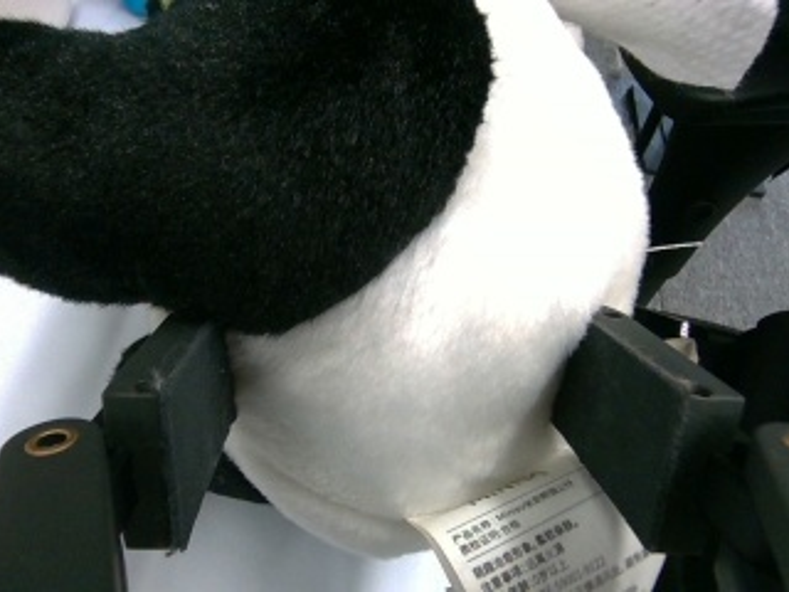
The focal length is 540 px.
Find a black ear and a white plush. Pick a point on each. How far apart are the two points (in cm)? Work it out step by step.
Black ear: at (200, 164), depth ≈ 8.3 cm
White plush: at (393, 395), depth ≈ 10.1 cm
Offset in the image plane ≈ 5.0 cm
Depth offset = 10.1 − 8.3 = 1.8 cm
Straight-line distance = √(offset in the image plane² + depth offset²) = √(5.0² + 1.8²) = 5.3 cm
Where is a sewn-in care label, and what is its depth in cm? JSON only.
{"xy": [543, 536], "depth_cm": 8.9}
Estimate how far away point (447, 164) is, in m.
0.07
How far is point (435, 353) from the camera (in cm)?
9.9
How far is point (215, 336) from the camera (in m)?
0.08
